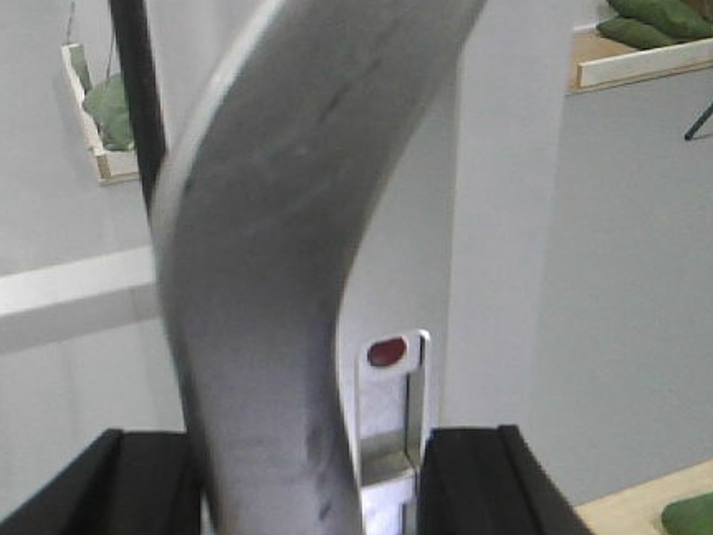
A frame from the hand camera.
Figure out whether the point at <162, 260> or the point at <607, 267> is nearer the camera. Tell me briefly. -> It looks like the point at <162, 260> is nearer.
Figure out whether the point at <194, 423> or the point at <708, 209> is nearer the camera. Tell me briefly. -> It looks like the point at <194, 423> is nearer.
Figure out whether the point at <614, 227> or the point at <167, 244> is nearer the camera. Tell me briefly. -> It looks like the point at <167, 244> is nearer.
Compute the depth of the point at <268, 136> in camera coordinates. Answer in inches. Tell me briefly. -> Close to 3.1 inches.
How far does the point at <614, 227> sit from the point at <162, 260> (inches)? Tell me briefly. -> It's about 85.1 inches.
